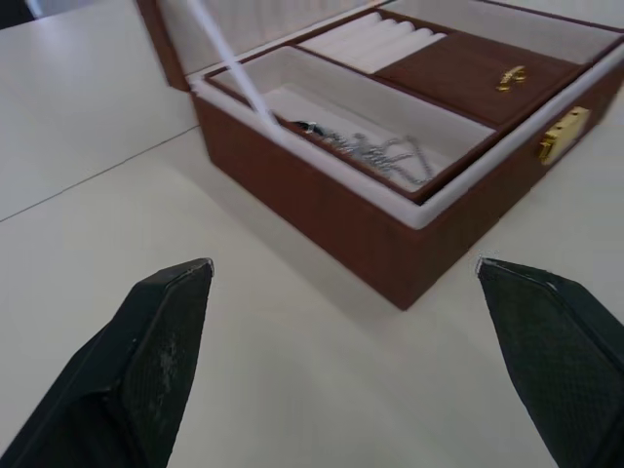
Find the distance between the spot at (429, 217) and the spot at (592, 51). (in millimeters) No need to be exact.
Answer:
204 millimeters
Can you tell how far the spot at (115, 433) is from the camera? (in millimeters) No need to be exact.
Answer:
56 millimeters
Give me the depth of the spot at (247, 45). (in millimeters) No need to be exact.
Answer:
256 millimeters
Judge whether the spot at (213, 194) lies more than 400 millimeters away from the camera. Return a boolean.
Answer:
False
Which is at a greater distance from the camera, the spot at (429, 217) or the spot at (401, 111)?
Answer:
The spot at (401, 111)
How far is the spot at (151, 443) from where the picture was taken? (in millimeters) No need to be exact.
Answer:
63 millimeters
